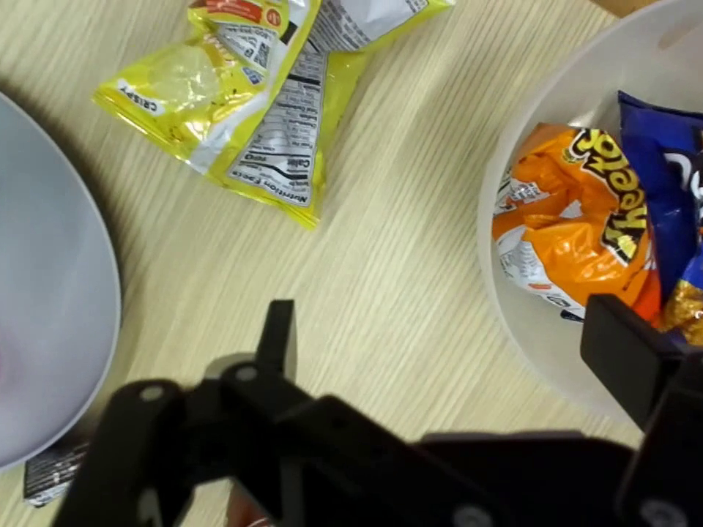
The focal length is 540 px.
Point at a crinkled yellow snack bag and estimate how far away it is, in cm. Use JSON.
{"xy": [196, 92], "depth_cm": 25.7}
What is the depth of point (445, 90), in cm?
30.5
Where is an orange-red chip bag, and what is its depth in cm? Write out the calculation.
Location: (570, 228)
Endpoints: (573, 314), (583, 129)
Size in pixels = sqrt((583 - 573)^2 + (314 - 129)^2) = 185 px
True size ≈ 8.7 cm
Depth = focal length * true size / size in pixels = 540 * 8.7 / 185 = 25.4 cm
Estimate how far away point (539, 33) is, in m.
0.30
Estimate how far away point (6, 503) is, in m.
0.37
